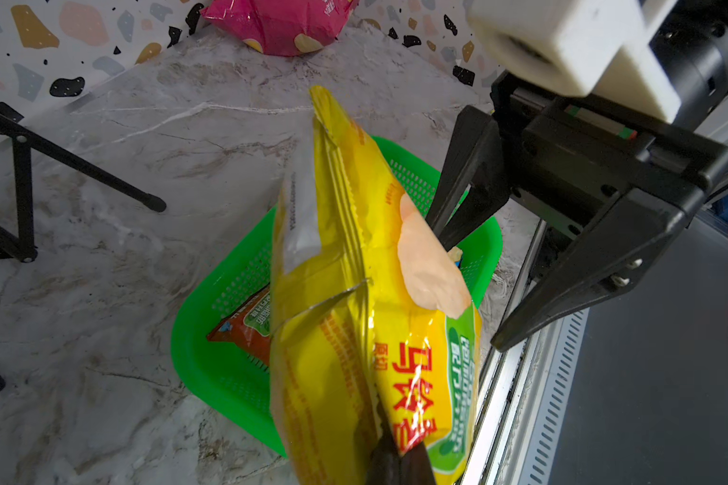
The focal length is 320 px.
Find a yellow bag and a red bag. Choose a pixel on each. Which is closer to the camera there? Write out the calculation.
Yellow bag: at (376, 322), depth ≈ 9.1 cm
Red bag: at (287, 14), depth ≈ 54.6 cm
Comparison: 9.1 < 54.6
Closer to the camera: yellow bag
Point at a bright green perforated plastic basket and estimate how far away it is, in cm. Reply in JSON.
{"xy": [214, 367], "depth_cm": 32.2}
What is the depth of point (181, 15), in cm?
57.6
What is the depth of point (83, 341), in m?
0.360
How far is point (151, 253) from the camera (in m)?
0.415
